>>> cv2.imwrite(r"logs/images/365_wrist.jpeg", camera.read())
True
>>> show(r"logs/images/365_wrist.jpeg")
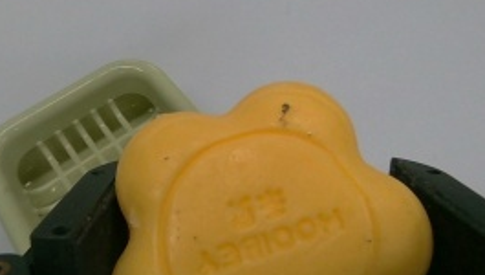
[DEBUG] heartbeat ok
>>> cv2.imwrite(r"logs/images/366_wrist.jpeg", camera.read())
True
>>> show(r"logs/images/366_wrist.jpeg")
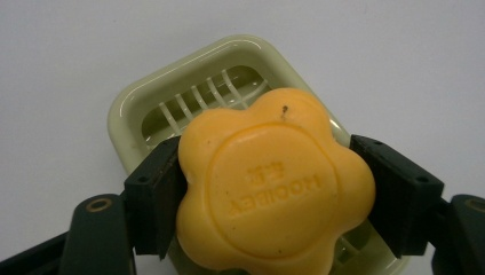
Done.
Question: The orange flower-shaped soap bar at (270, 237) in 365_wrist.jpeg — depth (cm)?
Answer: 6.5 cm.

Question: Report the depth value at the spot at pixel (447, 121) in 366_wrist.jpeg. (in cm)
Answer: 14.4 cm.

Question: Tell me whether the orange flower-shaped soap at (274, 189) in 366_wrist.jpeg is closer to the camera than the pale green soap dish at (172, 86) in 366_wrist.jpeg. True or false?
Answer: True.

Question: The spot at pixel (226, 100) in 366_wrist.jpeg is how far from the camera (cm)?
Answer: 13.0 cm.

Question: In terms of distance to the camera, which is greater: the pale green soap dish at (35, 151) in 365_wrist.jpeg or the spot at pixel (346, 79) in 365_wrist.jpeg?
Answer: The spot at pixel (346, 79) in 365_wrist.jpeg.

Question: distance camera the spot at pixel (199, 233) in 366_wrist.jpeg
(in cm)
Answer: 6.5 cm.

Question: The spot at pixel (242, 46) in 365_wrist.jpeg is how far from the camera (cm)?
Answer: 22.0 cm.

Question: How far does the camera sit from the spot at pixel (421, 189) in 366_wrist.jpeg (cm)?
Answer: 6.5 cm.

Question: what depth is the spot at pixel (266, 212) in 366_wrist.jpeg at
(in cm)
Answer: 6.5 cm.

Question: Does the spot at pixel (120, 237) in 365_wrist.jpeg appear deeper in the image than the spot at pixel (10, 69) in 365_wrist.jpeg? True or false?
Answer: False.

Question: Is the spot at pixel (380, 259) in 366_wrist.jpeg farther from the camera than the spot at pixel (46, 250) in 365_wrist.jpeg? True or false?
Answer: True.

